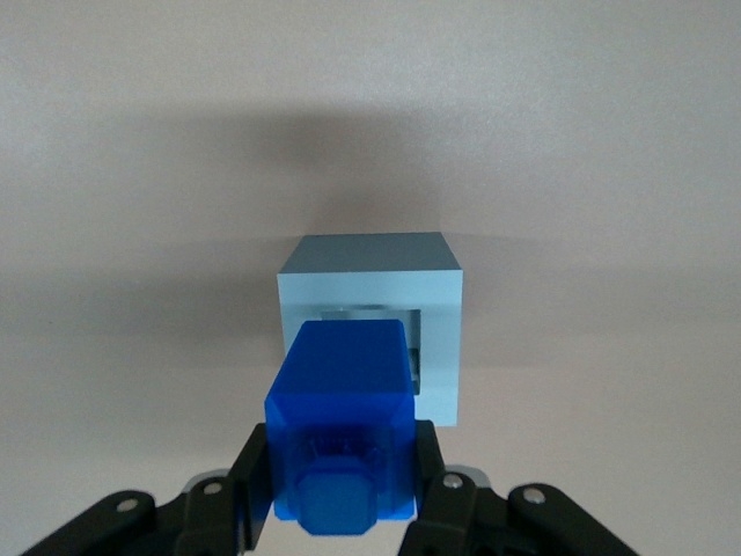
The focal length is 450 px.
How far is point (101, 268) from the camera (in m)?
0.303
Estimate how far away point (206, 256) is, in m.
0.300
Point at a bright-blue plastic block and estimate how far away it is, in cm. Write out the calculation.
Pixel: (340, 399)
Edges: (267, 429), (415, 426)
Size in pixels = sqrt((415 - 267)^2 + (429 - 426)^2) = 148 px
Actual size: about 4.5 cm
Depth = focal length * actual size / size in pixels = 450 * 4.5 / 148 = 13.7 cm
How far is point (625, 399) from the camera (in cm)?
33.1
